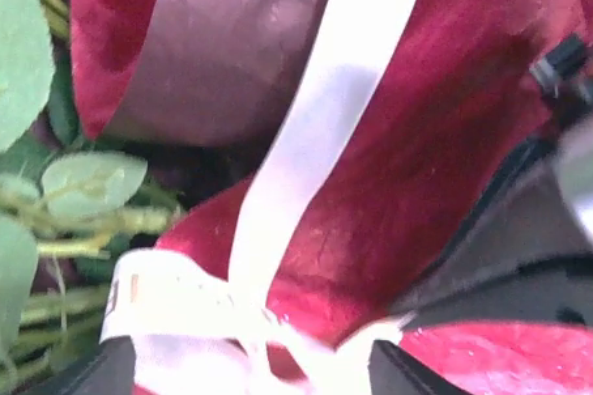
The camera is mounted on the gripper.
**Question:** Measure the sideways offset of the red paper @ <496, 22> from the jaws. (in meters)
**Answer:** Something like 0.068 m to the right.

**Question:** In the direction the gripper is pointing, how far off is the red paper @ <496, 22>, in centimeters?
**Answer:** Approx. 7.4 cm.

